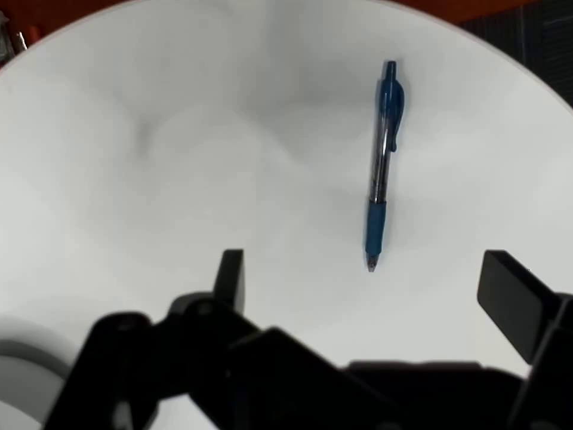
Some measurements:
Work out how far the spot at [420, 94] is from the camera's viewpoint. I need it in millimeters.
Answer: 284 millimeters
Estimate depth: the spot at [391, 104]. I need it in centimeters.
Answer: 28.3 centimeters
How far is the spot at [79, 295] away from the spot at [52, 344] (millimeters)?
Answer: 60 millimeters
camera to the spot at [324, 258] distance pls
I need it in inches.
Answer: 13.2 inches
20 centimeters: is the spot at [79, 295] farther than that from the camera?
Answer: yep
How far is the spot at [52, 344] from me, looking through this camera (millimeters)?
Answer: 371 millimeters
